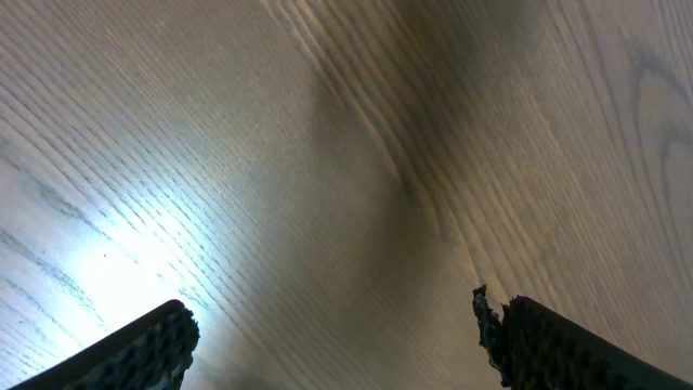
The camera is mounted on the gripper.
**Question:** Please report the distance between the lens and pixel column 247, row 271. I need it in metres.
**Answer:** 0.275 m or so.

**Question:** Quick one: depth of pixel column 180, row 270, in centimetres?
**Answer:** It's roughly 26.3 cm from the lens.

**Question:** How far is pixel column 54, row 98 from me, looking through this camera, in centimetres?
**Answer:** The depth is 22.4 cm.

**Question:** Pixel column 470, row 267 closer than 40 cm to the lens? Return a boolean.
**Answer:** True

